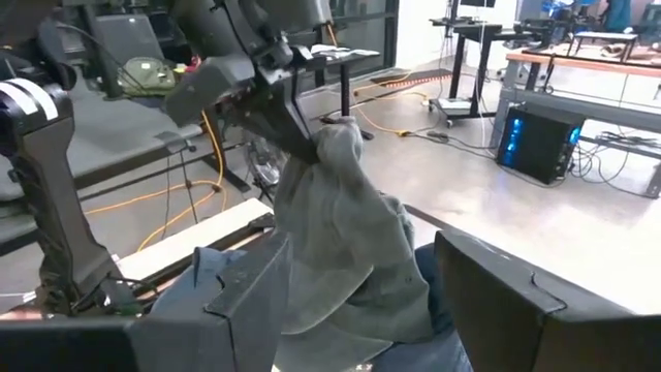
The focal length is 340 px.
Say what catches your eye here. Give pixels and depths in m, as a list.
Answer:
- hanging grey cap [346,243]: 0.285 m

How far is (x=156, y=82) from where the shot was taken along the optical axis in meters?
2.866

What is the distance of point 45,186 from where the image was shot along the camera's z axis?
39.5 cm

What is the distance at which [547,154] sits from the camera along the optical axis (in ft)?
7.994

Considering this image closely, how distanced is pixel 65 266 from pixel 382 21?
17.763ft

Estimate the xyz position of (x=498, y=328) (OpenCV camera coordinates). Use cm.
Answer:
(3.5, 3.1, 7.2)

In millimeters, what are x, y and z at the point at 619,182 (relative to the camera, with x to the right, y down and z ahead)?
(2113, -23, 2475)

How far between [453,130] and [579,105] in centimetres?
114.4

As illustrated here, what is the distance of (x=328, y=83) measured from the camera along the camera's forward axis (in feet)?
15.928

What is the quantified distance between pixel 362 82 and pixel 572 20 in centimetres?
282.8

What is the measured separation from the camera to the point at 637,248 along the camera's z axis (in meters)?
1.894

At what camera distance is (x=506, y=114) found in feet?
9.253

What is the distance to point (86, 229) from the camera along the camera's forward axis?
1.539 feet

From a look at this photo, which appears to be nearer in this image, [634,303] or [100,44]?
[100,44]

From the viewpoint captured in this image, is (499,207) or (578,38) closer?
(499,207)

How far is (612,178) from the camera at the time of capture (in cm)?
252.6

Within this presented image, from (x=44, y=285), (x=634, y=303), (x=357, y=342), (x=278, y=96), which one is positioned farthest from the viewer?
(x=634, y=303)

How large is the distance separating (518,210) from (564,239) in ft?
1.090
